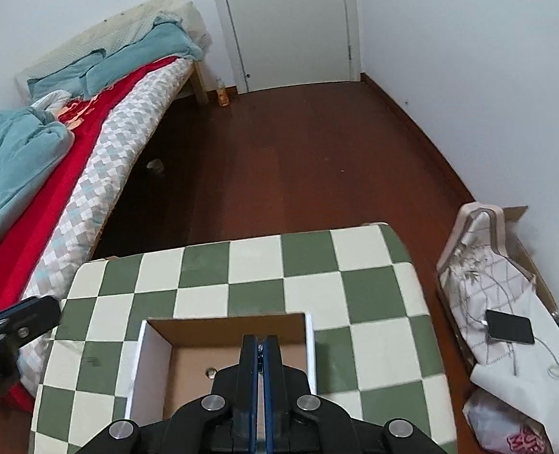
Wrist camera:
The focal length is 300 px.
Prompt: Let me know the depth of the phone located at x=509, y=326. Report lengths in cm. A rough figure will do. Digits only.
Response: 51

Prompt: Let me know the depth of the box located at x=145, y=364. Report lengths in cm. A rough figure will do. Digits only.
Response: 27

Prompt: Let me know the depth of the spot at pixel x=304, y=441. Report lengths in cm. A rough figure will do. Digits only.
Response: 6

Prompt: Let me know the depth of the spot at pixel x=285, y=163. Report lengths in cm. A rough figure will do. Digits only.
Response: 138

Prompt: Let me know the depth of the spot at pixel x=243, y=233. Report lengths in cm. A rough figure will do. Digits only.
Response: 109

